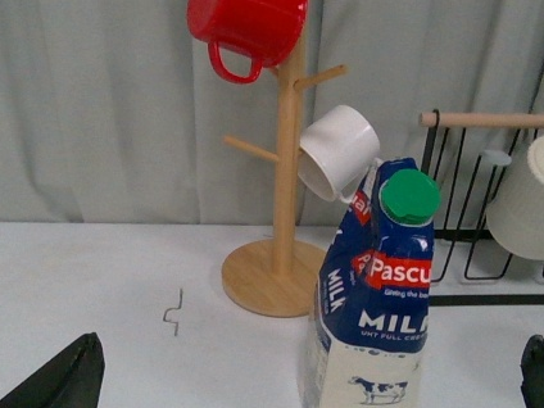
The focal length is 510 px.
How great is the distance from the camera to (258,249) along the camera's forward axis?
56.4cm

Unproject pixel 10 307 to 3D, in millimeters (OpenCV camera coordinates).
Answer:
(-256, 101, 488)

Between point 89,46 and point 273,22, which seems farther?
point 89,46

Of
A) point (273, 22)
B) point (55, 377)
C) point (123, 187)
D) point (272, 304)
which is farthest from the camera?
point (123, 187)

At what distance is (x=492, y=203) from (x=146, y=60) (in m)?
0.367

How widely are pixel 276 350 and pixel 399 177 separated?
0.759ft

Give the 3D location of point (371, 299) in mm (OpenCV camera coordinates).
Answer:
(55, 53, 284)

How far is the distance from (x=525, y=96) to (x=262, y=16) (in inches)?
13.29

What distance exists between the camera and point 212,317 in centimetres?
48.6

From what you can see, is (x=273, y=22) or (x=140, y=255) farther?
(x=140, y=255)

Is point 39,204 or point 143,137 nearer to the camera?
point 143,137

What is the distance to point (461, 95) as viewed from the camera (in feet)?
1.813

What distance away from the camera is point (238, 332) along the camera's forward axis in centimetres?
47.0

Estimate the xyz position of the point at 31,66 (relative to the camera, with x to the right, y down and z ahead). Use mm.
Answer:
(-241, -138, 511)

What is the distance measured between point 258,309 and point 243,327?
0.023 m

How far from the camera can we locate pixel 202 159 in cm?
56.5

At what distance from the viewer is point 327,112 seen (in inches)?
21.30

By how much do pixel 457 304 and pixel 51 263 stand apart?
1.415 feet

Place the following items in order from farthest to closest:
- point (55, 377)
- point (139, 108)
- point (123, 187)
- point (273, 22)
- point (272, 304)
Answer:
point (123, 187) → point (139, 108) → point (272, 304) → point (273, 22) → point (55, 377)

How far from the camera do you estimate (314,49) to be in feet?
1.669

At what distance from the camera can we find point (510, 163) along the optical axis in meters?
0.437

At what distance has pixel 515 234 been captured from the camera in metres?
0.481
